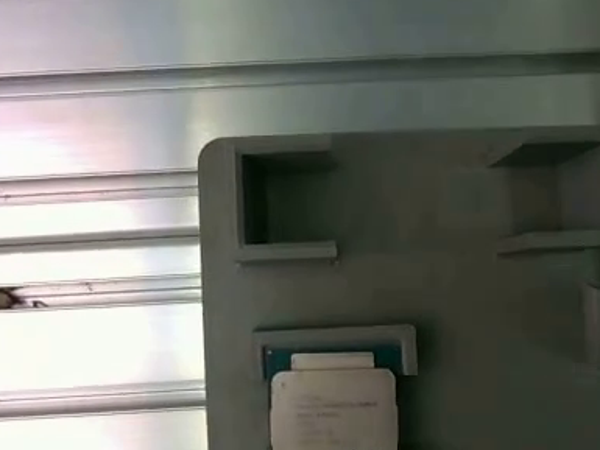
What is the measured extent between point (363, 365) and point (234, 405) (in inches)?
1.97

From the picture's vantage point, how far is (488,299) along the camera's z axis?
22.4 centimetres

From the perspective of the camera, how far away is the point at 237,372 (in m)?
0.223

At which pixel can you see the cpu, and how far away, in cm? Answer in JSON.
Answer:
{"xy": [334, 414], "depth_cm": 20.8}

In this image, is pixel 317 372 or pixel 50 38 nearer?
pixel 317 372

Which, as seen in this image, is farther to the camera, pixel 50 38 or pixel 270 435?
pixel 50 38

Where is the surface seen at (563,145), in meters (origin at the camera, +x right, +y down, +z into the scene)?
(0.086, -0.026, 0.198)

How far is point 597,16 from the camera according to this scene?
0.783 feet

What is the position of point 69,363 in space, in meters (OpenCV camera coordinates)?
(-0.086, 0.052, 0.230)

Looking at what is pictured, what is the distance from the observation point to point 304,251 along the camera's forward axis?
18.9cm

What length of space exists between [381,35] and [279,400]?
0.142 m

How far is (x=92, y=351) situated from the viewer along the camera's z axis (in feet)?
0.756

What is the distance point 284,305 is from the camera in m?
0.224

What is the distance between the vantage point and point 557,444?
221 millimetres

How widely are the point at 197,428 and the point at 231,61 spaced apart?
0.139 m

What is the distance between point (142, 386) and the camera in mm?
229

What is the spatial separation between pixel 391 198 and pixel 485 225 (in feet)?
0.118
